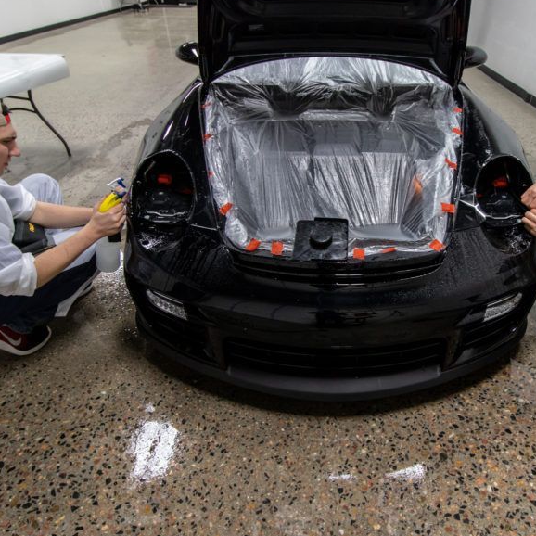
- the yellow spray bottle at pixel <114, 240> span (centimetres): 31
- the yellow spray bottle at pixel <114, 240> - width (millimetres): 80
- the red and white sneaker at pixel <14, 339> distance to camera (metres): 1.76
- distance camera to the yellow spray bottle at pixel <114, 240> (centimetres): 180
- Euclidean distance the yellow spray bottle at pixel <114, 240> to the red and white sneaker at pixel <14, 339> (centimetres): 45
